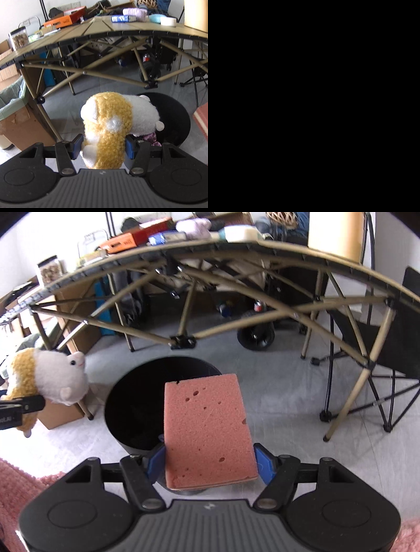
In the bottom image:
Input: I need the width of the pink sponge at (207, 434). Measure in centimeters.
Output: My estimate is 6.3 centimeters.
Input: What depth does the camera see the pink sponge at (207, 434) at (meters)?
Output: Roughly 0.140 meters from the viewpoint.
